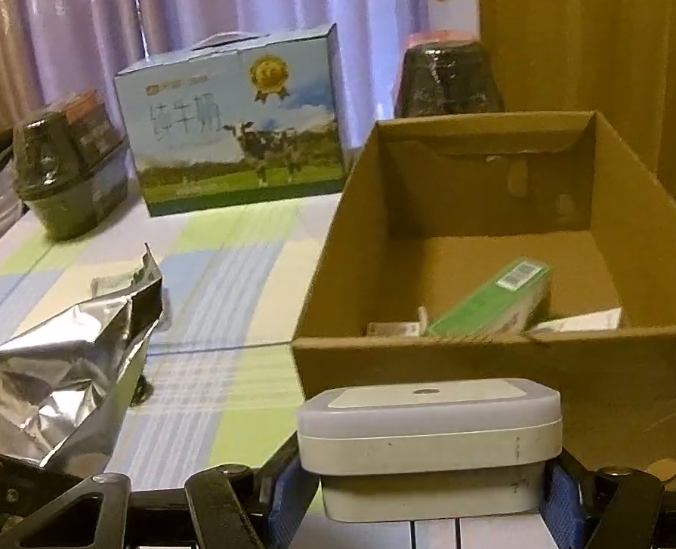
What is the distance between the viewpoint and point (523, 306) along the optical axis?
0.38 meters

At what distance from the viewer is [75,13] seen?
1.44 metres

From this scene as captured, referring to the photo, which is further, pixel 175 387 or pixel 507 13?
pixel 507 13

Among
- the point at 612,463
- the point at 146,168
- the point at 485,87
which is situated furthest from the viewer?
the point at 146,168

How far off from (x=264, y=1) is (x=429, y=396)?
1.57 meters

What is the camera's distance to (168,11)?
1.46 metres

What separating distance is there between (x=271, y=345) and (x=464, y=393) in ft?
1.18

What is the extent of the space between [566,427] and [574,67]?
0.68 m

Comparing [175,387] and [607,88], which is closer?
[175,387]

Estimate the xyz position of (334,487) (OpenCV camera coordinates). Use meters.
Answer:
(-0.001, 0.043, 0.111)

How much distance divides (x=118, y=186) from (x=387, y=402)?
770 mm

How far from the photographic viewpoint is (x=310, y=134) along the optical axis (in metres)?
0.66

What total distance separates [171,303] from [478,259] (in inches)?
11.87

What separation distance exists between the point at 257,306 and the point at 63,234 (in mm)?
381

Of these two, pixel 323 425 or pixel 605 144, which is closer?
pixel 323 425

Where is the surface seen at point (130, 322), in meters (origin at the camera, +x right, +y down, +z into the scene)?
(-0.074, 0.016, 0.190)

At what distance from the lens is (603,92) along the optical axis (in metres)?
0.76

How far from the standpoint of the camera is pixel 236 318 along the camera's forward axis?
0.50 metres

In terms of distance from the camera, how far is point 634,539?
0.07 metres

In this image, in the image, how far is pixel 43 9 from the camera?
1.43m

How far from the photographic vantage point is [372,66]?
1501mm

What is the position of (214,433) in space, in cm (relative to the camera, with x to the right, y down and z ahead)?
(-9.0, 11.1, 38.5)

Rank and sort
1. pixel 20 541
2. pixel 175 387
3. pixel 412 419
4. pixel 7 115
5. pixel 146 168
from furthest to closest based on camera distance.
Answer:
pixel 7 115 → pixel 146 168 → pixel 175 387 → pixel 412 419 → pixel 20 541
